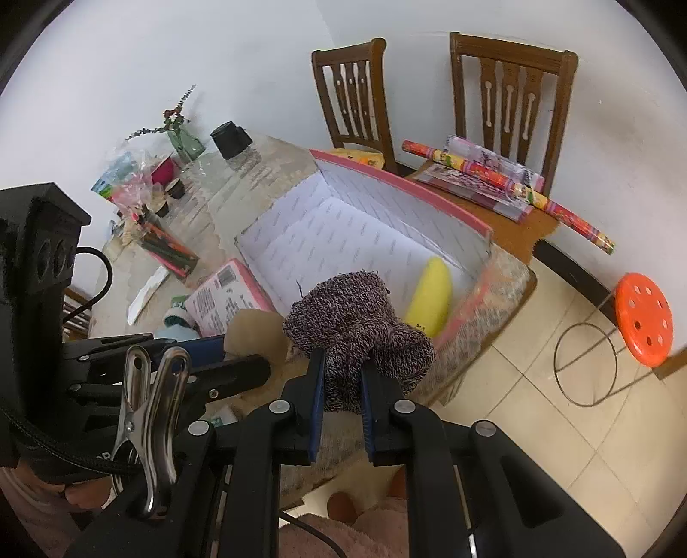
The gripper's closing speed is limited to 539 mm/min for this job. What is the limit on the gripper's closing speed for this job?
539 mm/min
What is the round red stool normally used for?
It is normally used as a seat for one person.
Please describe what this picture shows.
A black gripper holds a dark, speckled fabric item in front of an open box on a cluttered table, with chairs and a stool standing nearby.
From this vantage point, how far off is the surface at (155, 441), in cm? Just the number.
6.0
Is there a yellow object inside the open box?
Yes, there is.
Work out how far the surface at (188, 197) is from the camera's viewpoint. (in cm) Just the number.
66.7
